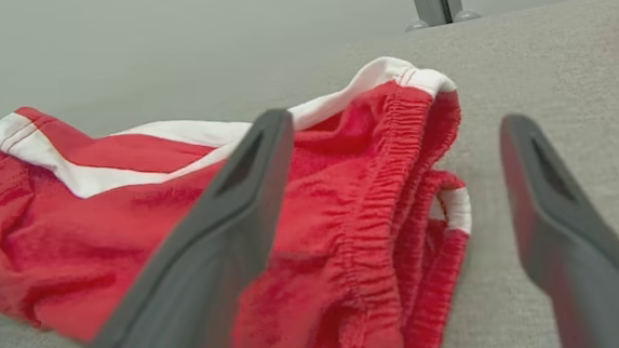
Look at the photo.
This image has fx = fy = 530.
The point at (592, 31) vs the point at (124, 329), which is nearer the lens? The point at (124, 329).
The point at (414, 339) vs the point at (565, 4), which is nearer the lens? The point at (414, 339).
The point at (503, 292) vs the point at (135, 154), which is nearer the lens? The point at (503, 292).
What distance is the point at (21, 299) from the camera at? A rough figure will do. 29 cm.
